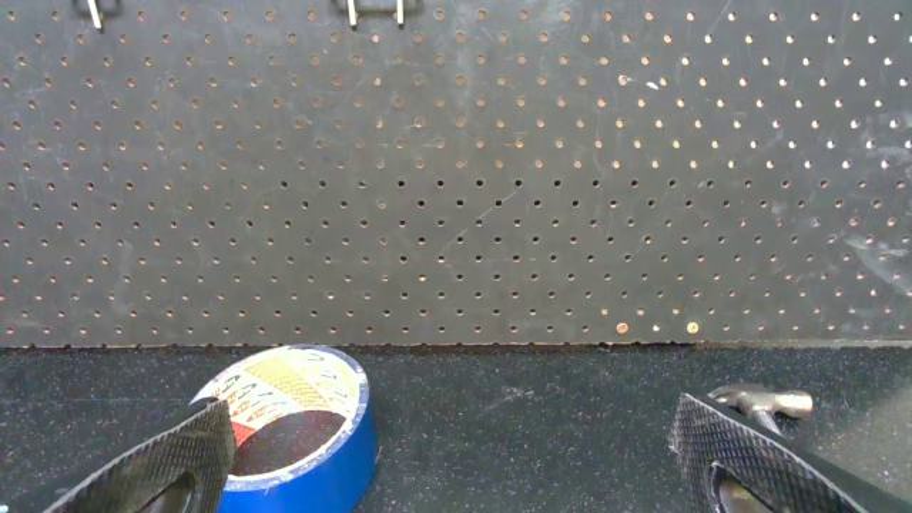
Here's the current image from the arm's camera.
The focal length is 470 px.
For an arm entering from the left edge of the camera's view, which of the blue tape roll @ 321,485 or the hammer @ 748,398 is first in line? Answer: the blue tape roll
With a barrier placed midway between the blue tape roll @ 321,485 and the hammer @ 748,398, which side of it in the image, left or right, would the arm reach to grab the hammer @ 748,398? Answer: right
